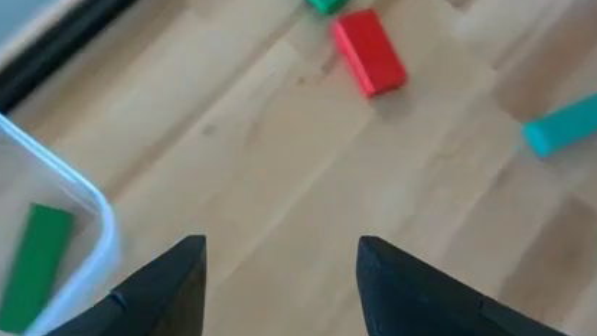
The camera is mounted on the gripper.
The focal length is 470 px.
Prompt: How wide does the green bar at <38, 266> measure? A rough figure will do. Tell me briefly.
Response: 3 cm

Prompt: What's the real length of the green bar at <38, 266>, longest dimension? A rough figure will do. Tell me briefly.
Response: I'd put the green bar at <38, 266> at 8 cm.

